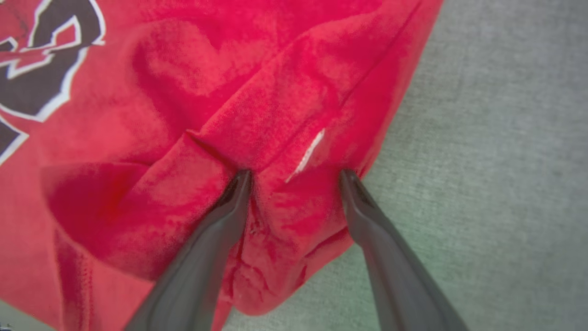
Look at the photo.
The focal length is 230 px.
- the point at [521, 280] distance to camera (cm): 8.0
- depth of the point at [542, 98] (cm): 7.8
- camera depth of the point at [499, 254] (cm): 8.0
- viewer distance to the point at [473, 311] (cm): 8.4
